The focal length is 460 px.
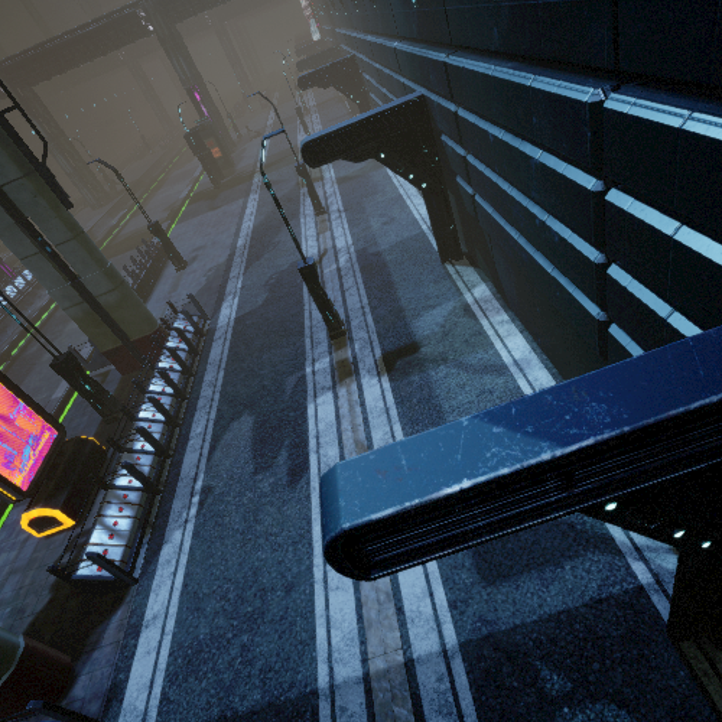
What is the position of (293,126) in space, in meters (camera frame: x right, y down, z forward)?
(-6.23, -22.41, 45.79)

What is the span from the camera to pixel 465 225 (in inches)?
559

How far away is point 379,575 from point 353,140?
40.0ft

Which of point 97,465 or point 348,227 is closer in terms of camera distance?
point 97,465

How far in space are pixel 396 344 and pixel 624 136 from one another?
886 centimetres

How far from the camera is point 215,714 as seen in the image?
717cm

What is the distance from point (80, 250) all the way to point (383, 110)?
9.78 meters

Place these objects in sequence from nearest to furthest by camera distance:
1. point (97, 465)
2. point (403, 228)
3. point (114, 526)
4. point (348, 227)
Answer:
point (114, 526) → point (97, 465) → point (403, 228) → point (348, 227)

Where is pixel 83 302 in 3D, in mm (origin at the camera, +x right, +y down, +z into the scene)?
(-8769, -1825, 15468)

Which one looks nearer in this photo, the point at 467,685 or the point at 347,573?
the point at 347,573

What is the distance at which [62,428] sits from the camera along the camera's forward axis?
1294 cm

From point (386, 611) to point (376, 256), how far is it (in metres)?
13.0

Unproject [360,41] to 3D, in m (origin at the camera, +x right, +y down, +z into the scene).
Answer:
(0.07, -14.87, 22.20)

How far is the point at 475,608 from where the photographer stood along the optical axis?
688cm

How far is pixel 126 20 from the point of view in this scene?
128 ft

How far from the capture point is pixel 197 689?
7.57 metres

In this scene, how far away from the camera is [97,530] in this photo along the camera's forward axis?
10.4m

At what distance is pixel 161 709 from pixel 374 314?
419 inches

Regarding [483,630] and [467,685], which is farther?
[483,630]

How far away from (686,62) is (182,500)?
459 inches

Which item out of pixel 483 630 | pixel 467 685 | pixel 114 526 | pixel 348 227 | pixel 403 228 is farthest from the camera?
pixel 348 227

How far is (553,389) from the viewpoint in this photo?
3.17m

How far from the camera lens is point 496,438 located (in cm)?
303
